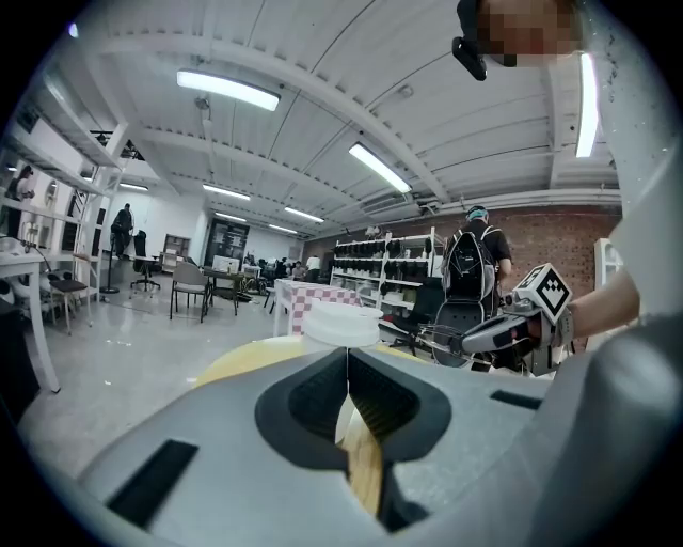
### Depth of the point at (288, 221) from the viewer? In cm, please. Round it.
481 cm

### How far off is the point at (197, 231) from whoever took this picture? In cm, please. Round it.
393 cm

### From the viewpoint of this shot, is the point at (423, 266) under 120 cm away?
no

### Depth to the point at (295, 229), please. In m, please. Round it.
4.88 m

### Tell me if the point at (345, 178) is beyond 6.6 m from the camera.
no

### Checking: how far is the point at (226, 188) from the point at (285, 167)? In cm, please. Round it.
242 cm

